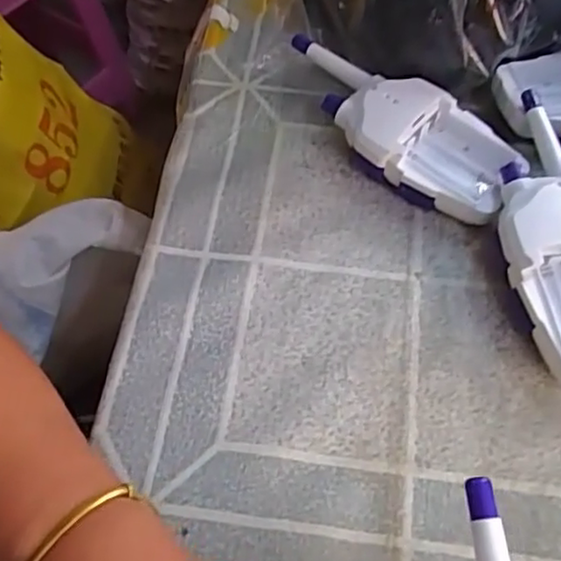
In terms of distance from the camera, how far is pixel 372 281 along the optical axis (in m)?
0.357

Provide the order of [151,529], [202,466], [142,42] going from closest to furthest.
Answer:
[151,529] → [202,466] → [142,42]

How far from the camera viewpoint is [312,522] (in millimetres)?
295

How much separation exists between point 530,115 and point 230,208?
176mm

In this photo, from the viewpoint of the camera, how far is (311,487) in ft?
0.993

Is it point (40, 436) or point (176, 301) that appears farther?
point (176, 301)

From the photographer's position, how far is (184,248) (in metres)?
0.371

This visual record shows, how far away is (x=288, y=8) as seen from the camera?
46.9 centimetres

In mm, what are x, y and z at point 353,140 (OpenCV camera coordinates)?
(42, -81, 379)

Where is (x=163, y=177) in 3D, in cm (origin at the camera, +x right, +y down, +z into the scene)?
(-7.0, -6.1, 39.2)

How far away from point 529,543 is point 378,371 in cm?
9.9

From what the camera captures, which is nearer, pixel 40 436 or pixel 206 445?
pixel 40 436

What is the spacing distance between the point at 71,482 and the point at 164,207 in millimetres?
175

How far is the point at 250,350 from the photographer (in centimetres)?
33.8

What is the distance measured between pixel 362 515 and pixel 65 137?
668mm

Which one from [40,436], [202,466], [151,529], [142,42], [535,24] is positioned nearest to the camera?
[151,529]

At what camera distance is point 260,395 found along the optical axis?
1.069 feet

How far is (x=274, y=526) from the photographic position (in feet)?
0.965

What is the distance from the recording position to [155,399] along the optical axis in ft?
1.061

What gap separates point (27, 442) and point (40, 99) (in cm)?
63.0

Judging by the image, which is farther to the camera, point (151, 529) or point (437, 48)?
point (437, 48)

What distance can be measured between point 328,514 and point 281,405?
5.4cm

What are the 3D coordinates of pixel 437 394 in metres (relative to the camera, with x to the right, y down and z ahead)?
(0.077, 0.056, 0.324)
